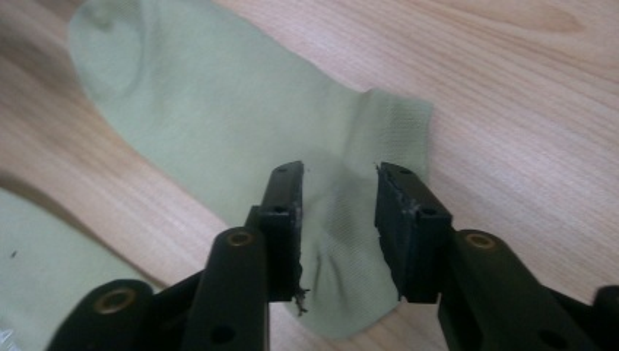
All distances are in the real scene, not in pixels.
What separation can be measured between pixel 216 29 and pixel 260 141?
5.8 cm

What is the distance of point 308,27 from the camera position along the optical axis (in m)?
0.143

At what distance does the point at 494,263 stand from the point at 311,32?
0.391ft

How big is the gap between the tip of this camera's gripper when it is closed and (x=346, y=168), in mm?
25

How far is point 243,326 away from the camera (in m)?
0.050

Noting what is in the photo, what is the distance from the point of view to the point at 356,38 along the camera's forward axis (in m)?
0.140

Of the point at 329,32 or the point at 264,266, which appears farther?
the point at 329,32

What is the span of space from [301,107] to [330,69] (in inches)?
0.83

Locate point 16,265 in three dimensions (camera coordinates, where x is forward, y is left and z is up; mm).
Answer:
(144, 133, -41)

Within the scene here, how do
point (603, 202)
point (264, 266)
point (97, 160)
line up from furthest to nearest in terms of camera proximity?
point (97, 160), point (603, 202), point (264, 266)

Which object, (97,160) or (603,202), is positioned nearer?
(603,202)

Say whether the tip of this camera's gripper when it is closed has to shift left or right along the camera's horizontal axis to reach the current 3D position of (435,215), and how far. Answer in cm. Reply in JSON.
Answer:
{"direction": "right", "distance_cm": 2.0}

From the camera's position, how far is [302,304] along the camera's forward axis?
12.9 centimetres

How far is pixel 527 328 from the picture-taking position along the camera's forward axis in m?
0.048

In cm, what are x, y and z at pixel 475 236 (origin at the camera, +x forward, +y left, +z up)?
(7.2, -3.8, -1.4)

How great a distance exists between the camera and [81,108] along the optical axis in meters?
0.151

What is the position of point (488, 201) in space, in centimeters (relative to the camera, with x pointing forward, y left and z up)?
(12.7, -7.2, -1.0)

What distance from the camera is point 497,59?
13.3cm

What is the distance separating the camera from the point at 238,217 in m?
0.137

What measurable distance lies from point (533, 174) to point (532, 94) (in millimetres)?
33

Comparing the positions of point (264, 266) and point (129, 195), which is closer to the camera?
point (264, 266)

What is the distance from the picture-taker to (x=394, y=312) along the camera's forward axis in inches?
4.95

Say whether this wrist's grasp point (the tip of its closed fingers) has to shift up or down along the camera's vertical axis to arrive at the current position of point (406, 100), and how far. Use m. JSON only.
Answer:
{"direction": "up", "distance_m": 0.038}

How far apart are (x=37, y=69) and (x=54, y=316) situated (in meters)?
0.118

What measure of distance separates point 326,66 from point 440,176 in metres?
0.068

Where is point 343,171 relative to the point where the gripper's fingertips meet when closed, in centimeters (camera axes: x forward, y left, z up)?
(2.2, -0.6, 0.8)

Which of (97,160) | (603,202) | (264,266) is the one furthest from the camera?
(97,160)
